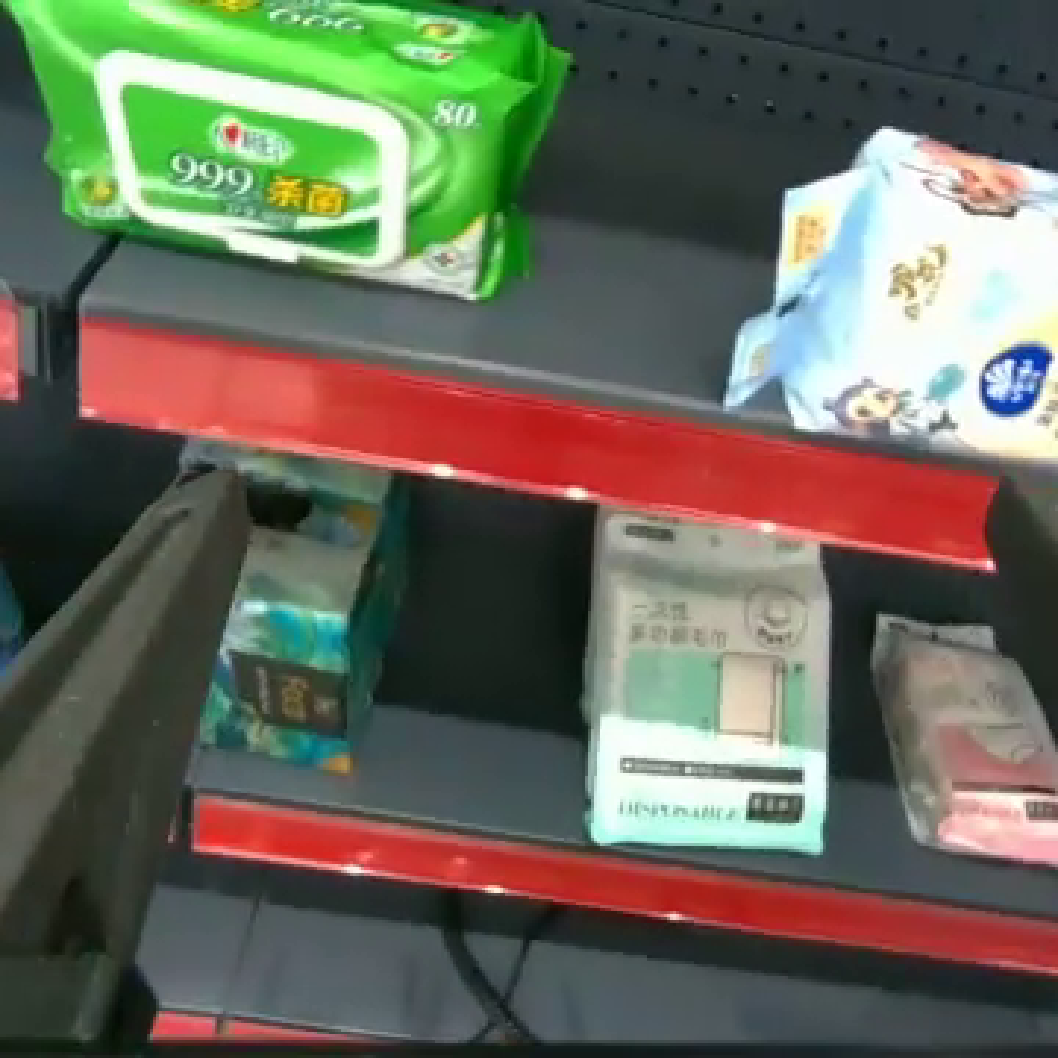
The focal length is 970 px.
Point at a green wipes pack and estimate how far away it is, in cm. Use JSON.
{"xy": [289, 130], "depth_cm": 35.1}
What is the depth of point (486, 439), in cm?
38.9
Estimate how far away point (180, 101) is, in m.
0.347
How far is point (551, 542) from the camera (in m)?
0.842
